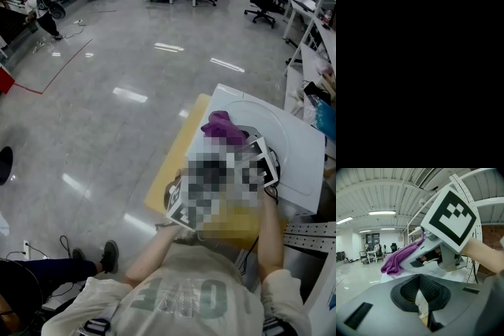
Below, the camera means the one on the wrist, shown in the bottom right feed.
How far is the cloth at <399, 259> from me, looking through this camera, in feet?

0.4 ft

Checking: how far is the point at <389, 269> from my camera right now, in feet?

0.4 ft

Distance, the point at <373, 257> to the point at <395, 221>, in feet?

11.1 ft

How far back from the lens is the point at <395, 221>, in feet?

10.5 ft

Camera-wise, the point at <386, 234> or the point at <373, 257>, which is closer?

The point at <373, 257>

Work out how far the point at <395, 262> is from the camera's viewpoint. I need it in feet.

0.4 ft

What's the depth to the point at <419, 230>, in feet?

3.7 ft

